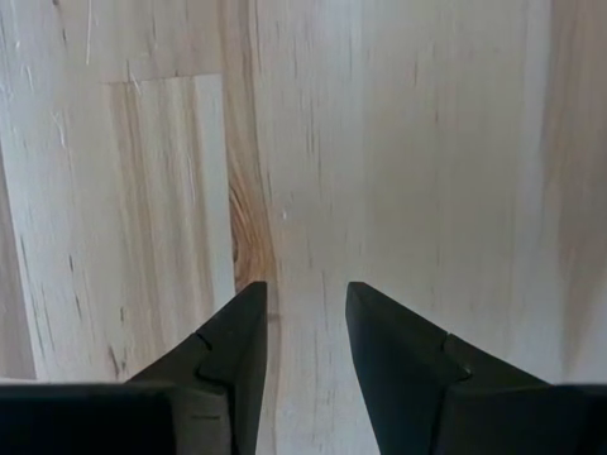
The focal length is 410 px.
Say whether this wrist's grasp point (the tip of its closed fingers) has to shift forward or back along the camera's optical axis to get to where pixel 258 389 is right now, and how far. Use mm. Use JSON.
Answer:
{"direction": "back", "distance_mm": 28}

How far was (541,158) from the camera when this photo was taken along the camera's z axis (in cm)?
12.2

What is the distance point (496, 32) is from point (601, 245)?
0.07 meters

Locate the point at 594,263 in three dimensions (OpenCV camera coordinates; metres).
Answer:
(0.085, 0.011, 0.125)

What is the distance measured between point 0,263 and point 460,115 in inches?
6.84

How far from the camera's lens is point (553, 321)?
0.422 ft

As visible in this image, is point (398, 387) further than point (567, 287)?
No

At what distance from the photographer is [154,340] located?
14.8 centimetres

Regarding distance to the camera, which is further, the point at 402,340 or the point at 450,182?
the point at 450,182

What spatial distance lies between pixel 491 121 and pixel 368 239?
4.9 cm

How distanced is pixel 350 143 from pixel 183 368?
0.09m

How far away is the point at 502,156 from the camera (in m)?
0.12

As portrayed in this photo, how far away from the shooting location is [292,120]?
129mm

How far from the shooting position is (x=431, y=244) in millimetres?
130

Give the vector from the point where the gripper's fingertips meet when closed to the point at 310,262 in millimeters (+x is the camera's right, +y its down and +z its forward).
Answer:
(-1, -9, 26)

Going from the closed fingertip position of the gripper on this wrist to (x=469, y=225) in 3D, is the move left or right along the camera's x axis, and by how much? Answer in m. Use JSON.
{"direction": "right", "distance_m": 0.047}

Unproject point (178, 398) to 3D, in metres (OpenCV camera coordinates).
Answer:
(-0.010, 0.014, 0.033)

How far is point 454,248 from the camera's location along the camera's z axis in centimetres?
12.9

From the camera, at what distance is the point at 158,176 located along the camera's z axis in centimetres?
13.8

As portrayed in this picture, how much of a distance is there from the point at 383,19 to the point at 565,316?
104 millimetres

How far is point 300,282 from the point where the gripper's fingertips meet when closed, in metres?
0.03

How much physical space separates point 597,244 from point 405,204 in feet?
0.18

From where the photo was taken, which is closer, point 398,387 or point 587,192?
point 398,387

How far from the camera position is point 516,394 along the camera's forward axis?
0.05 metres

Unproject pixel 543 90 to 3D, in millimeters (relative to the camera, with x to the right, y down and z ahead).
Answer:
(67, -39, 119)
